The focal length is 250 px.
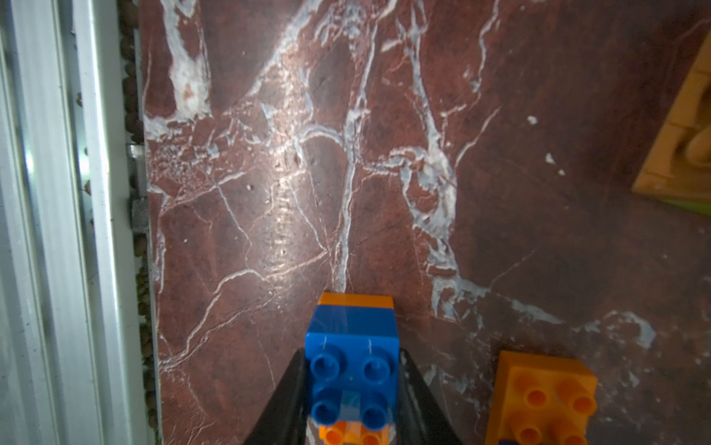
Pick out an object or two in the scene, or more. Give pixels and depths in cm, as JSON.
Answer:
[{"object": "orange brick", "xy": [357, 300], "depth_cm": 10.6}, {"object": "blue brick", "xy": [351, 339], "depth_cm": 8.4}]

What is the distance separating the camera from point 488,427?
112 mm

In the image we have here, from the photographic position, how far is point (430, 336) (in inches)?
4.38

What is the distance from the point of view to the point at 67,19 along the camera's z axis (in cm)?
10.9

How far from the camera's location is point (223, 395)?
0.427 ft

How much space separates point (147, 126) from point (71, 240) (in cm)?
6.9

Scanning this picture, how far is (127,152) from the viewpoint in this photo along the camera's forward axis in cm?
12.4

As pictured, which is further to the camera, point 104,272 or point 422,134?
point 104,272

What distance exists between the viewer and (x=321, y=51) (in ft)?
0.321

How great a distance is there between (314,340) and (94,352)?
0.140 meters

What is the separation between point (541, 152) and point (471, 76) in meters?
0.038

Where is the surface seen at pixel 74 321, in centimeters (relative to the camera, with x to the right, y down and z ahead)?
(-14.5, 5.1, 13.2)

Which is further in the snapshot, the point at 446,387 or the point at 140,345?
the point at 140,345

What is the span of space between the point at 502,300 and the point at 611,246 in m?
0.044

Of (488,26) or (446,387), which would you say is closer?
(488,26)

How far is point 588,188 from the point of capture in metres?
0.094

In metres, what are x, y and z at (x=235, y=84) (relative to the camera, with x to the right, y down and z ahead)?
(-0.047, -0.052, 0.104)

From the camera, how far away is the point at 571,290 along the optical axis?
0.101 m
